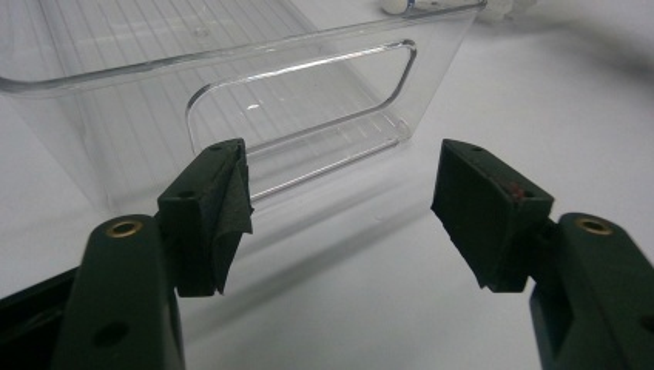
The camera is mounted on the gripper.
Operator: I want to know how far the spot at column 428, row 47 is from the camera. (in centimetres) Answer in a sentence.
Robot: Relative to the camera, the spot at column 428, row 47 sits at a depth of 13.1 centimetres.
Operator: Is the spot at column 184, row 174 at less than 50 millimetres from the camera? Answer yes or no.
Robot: No.
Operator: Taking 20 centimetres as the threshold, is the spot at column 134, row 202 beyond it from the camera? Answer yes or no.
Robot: No.
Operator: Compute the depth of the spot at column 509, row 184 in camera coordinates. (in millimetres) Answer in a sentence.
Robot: The spot at column 509, row 184 appears at a camera distance of 81 millimetres.
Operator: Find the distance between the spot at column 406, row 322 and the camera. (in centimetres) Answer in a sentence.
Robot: From where the picture was taken, the spot at column 406, row 322 is about 13.4 centimetres away.
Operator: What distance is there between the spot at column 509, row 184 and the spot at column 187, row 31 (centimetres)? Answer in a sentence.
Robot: The real-world distance between the spot at column 509, row 184 and the spot at column 187, row 31 is approximately 21.3 centimetres.
